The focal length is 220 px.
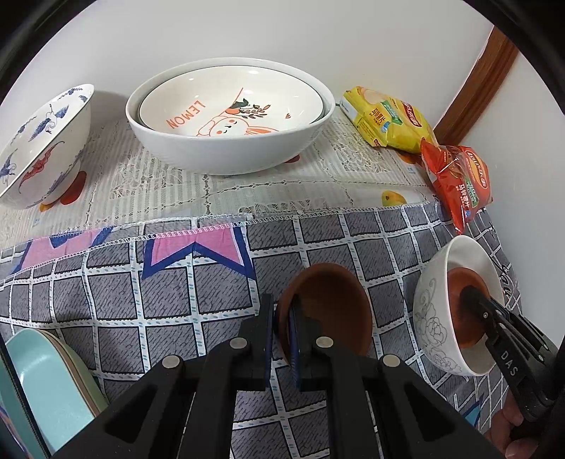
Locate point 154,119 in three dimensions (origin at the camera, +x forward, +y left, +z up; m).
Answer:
(0.159, 0.120, 0.123)

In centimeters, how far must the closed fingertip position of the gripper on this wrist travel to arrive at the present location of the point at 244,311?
2.7

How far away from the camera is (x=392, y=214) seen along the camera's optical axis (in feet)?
0.643

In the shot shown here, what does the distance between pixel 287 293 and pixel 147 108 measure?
207 mm

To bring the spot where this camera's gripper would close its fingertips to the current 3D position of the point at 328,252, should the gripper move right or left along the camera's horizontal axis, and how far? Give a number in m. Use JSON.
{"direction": "right", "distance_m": 0.039}

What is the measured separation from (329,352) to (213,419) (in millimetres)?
47

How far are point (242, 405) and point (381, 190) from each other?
23.3 cm

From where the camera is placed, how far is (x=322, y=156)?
0.742 feet

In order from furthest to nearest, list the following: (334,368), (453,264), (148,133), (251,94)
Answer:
(251,94) > (453,264) > (148,133) > (334,368)

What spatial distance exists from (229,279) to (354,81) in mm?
364

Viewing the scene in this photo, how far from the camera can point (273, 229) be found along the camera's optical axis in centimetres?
16.3

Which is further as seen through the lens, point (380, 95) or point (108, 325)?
point (380, 95)

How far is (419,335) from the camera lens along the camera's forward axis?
0.133 meters

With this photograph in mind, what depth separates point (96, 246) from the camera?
0.398 feet

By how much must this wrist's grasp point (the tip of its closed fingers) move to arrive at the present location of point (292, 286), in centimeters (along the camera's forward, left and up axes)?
(-1.7, -0.8, 1.3)

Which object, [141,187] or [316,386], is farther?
[141,187]

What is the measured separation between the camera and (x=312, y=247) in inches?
6.51

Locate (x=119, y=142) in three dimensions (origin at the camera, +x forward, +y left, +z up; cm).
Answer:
(19.0, 19.5, 12.7)

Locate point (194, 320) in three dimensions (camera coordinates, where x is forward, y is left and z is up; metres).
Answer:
(0.131, 0.056, -0.050)

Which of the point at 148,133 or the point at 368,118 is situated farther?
the point at 368,118

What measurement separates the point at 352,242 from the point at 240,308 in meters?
0.104

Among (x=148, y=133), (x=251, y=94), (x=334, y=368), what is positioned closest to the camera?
(x=334, y=368)

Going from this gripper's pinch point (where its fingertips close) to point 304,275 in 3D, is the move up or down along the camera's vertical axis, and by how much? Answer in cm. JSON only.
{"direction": "up", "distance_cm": 1.9}

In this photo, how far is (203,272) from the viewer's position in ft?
0.471

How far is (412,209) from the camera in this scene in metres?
0.203

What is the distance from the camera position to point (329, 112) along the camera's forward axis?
0.151 meters

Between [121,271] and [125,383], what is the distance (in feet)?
0.264
